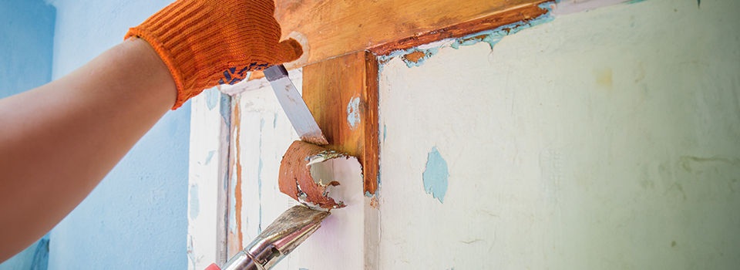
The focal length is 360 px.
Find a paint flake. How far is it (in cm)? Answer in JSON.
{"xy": [303, 177], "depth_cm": 34.0}
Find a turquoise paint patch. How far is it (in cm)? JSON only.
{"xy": [435, 175], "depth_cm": 33.5}
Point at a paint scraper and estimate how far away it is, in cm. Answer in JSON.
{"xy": [294, 106], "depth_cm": 36.3}
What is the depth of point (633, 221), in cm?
26.2
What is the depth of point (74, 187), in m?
0.230
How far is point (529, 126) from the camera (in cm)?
29.4
